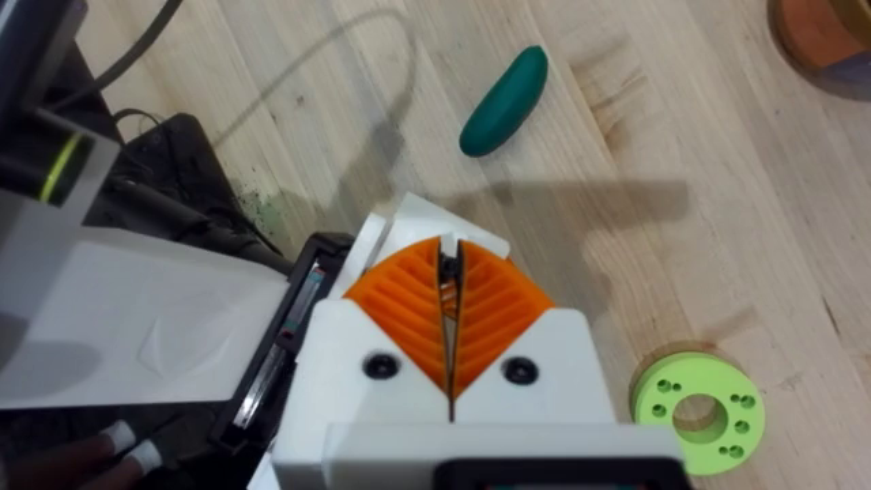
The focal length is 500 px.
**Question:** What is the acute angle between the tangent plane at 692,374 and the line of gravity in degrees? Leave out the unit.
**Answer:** 88

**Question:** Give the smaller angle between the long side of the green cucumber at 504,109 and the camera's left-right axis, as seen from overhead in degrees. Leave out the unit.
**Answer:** 51

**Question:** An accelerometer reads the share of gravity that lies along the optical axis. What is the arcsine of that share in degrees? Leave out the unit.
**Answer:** 79

